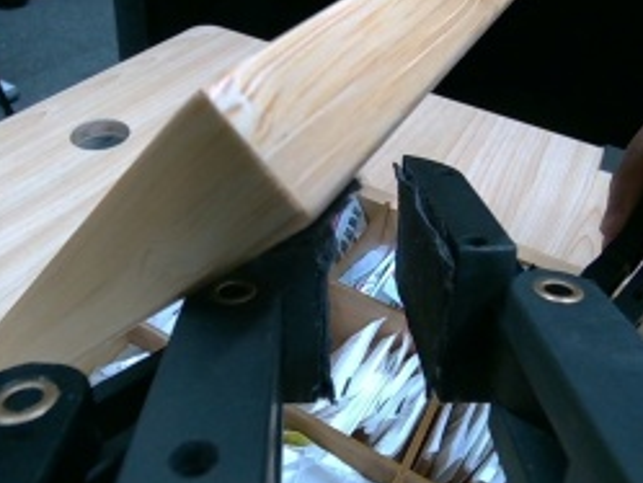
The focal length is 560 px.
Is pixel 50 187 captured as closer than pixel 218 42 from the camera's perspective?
Yes

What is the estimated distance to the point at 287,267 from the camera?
0.083 meters

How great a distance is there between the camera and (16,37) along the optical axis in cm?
205.9

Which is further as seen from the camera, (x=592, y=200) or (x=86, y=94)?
(x=86, y=94)

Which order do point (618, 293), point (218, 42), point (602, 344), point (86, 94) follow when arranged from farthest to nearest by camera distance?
point (218, 42)
point (86, 94)
point (618, 293)
point (602, 344)

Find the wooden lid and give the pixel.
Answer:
(318, 104)

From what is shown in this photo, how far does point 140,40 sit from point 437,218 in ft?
4.528

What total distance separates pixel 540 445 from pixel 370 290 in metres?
0.210

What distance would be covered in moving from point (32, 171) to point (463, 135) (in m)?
0.372

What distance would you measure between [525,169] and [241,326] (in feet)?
1.520

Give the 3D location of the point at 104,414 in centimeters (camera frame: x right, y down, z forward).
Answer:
(-2.7, 2.2, 7.1)

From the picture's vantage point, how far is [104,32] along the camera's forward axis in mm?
2139

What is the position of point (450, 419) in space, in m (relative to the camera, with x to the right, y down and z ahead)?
(0.053, 0.073, 0.232)

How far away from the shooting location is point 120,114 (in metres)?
0.507

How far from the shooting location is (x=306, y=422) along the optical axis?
0.728ft

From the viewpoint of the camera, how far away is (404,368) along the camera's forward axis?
249 millimetres

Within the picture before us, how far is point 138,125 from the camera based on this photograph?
1.632 feet

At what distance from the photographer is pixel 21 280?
358 mm
